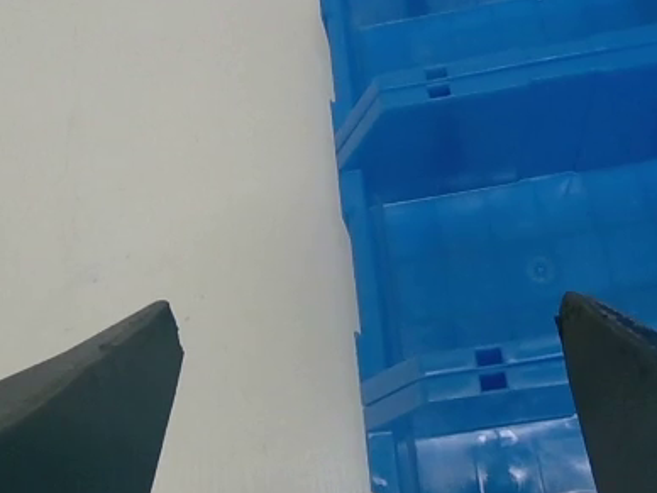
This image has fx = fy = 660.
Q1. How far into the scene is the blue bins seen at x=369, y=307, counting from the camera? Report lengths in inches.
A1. 14.4 in.

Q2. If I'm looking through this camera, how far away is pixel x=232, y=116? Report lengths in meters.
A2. 0.496 m.

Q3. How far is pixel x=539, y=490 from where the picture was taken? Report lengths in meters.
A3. 0.358 m.

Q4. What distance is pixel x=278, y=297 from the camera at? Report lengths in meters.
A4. 0.435 m.

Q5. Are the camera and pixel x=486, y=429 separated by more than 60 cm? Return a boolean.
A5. False

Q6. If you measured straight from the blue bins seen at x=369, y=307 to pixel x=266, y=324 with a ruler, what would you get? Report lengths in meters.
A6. 0.092 m.

